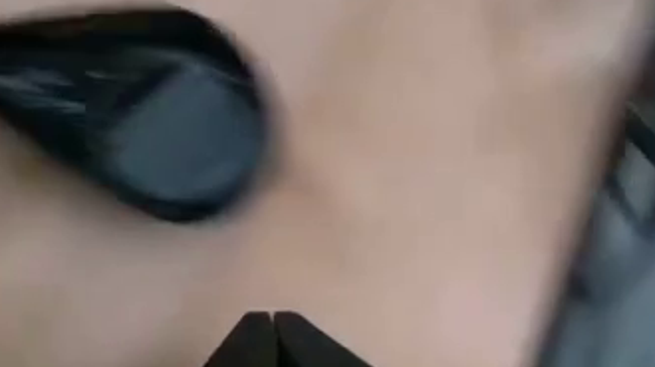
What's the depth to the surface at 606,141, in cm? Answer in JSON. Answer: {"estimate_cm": 31.4}
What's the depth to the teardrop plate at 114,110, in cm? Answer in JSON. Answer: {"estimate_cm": 13.8}
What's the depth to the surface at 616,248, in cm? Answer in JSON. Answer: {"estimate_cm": 30.0}
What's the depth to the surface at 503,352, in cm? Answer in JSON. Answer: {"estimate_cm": 25.5}
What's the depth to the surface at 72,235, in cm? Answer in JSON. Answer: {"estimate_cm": 14.2}
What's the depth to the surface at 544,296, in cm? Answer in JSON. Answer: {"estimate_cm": 27.6}
